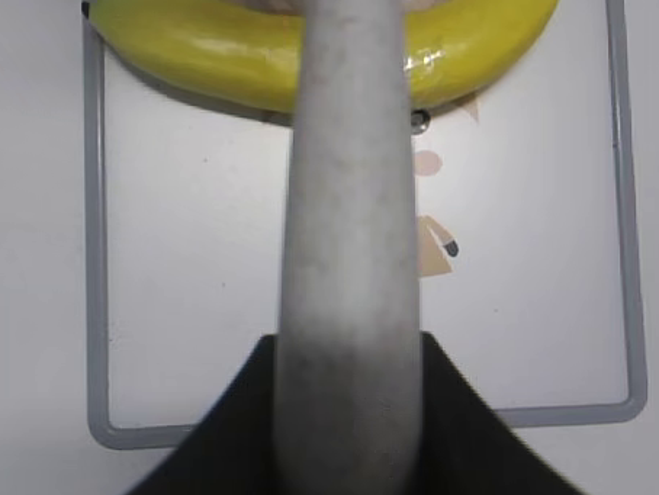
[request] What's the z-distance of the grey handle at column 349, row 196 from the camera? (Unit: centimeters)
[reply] Its depth is about 8.5 cm.
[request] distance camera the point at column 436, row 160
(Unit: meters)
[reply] It's 0.290 m away.
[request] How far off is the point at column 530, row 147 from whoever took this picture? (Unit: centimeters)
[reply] About 29.2 cm.
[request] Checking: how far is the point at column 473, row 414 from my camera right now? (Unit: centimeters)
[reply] Looks like 9.0 cm.
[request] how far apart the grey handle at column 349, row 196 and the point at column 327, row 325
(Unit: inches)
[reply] About 0.6 in.
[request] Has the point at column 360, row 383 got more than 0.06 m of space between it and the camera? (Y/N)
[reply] Y.
